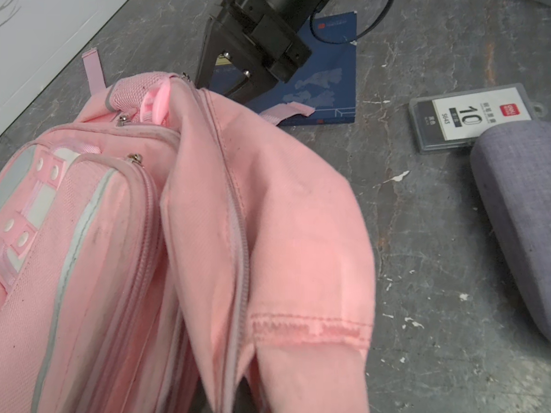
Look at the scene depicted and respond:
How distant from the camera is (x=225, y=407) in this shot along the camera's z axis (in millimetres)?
73

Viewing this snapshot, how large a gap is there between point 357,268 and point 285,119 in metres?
0.258

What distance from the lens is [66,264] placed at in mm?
144

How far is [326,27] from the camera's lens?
37.7cm

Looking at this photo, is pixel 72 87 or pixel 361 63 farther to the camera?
pixel 72 87

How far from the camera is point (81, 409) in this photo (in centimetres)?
12.1

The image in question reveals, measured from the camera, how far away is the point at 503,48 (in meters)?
0.355

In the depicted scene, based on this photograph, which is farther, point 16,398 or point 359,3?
point 359,3

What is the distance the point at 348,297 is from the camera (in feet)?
0.335

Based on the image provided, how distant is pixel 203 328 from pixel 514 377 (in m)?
0.239

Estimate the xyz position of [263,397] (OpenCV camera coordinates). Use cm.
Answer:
(-0.4, 4.6, 8.0)

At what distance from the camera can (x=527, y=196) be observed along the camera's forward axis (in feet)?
0.805

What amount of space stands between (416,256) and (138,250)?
0.722ft

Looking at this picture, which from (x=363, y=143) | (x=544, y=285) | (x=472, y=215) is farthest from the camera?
(x=363, y=143)

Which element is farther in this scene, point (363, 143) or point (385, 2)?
point (385, 2)

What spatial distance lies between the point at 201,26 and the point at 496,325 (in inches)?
18.31

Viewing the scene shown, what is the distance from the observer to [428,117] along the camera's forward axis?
1.045 feet

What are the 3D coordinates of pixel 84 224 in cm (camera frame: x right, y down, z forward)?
(-9.8, 0.9, 14.7)

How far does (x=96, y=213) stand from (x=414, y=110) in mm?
299

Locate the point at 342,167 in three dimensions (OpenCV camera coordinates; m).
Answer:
(0.060, -0.035, 0.317)

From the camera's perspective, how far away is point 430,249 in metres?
0.274

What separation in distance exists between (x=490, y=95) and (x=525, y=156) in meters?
0.087

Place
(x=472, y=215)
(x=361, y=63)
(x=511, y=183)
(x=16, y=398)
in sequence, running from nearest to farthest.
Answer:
(x=16, y=398), (x=511, y=183), (x=472, y=215), (x=361, y=63)
